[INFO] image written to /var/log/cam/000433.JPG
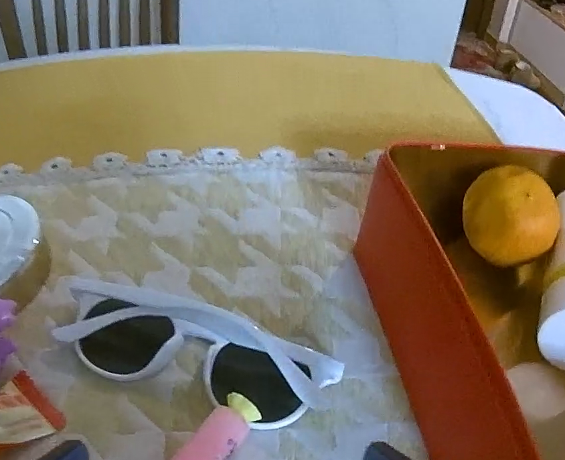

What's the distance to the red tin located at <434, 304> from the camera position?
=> Roughly 18.3 cm from the viewpoint.
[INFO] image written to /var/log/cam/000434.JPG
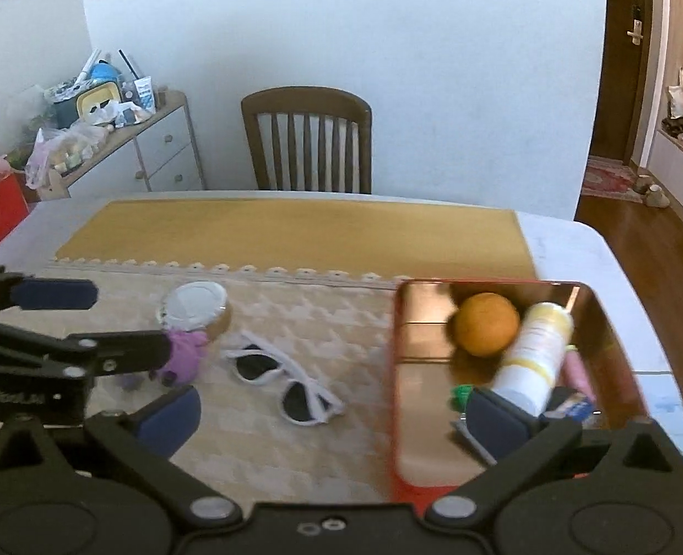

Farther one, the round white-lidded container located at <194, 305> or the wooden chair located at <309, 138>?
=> The wooden chair sits farther back.
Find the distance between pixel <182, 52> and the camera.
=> 108.3 cm.
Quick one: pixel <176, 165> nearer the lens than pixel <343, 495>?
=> Nope.
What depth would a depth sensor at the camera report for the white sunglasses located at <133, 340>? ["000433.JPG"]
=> Maybe 20.3 cm.
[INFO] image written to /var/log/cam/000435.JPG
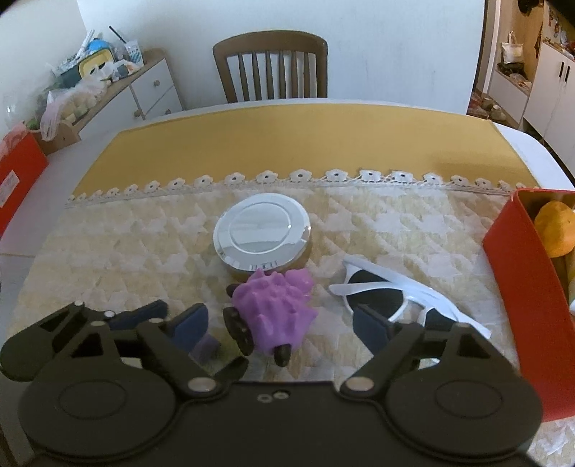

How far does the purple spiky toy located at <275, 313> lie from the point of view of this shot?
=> 14.3 cm or so.
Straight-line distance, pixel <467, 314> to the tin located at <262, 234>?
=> Roughly 17.1 cm.
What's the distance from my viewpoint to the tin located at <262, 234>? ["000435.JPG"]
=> 19.8 cm from the camera.
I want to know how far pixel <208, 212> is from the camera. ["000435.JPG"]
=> 25.2 cm, roughly.
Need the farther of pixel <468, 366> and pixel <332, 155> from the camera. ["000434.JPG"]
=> That would be pixel <332, 155>.
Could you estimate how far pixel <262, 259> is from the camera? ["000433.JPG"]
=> Approximately 25.2 cm.
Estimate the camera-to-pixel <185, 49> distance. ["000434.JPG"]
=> Around 107.5 cm.
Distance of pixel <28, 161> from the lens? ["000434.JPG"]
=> Close to 66.7 cm.
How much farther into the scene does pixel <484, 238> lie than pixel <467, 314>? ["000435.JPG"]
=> Around 2.9 cm, I think.
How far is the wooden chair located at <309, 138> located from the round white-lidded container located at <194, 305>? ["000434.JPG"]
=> 90.5 cm or so.
